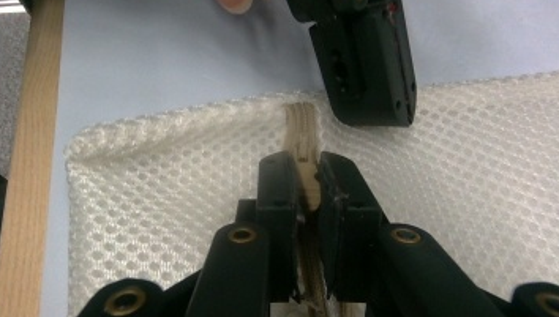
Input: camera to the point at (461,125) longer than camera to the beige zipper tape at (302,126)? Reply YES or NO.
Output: YES
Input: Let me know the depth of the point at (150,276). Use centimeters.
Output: 8.7
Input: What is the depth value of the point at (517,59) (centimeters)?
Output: 14.6
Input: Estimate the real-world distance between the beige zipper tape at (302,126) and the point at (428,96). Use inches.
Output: 2.2
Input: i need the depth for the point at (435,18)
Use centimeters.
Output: 15.3
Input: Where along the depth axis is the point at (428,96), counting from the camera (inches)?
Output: 5.1
